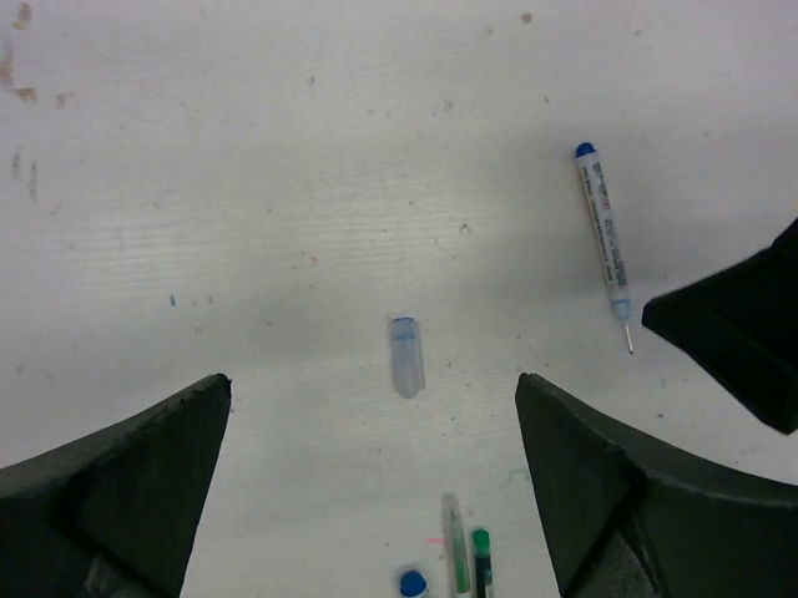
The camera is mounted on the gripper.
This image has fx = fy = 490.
Please find the distance between the green pen at <455, 536> and the gripper's fingertips.

I estimate 17.2 centimetres.

What depth does the camera see the white-blue pen at <605, 229> at?

About 27.6 centimetres from the camera.

Where does the white-blue pen at <605, 229> sit laterally compared with the fingertips?

Approximately 12.2 centimetres right.

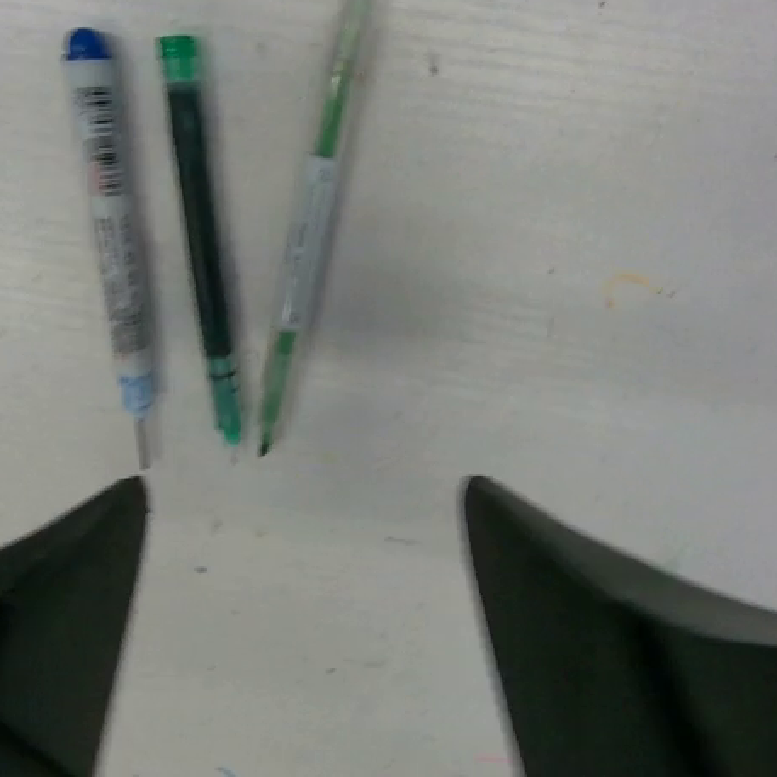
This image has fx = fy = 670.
Please find the distance between the green pen at <308, 237> and the gripper's fingertips.

I estimate 6.9 centimetres.

What depth does the camera see the blue cap at <85, 45> at?

About 16.3 centimetres from the camera.

Where does the blue cap at <85, 45> sit laterally compared with the fingertips?

Approximately 5.4 centimetres left.

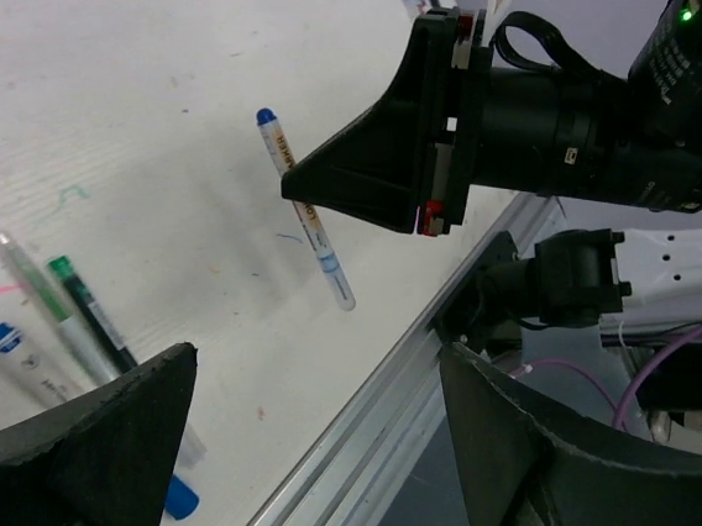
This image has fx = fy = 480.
Please find the distance between the white-blue pen at <273, 137> and the gripper's fingertips.

I estimate 15.4 centimetres.

